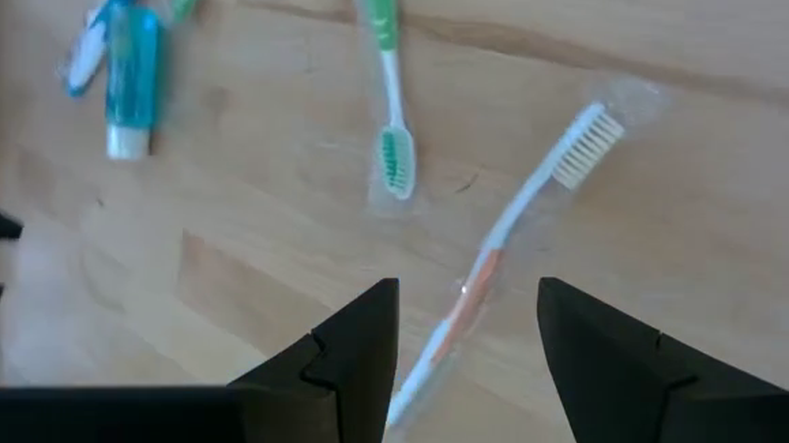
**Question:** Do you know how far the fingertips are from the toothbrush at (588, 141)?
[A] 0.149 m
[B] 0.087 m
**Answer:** B

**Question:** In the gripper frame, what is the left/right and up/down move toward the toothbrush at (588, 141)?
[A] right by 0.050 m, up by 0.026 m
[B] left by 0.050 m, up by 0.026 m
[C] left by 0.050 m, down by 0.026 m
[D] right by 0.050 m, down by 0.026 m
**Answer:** A

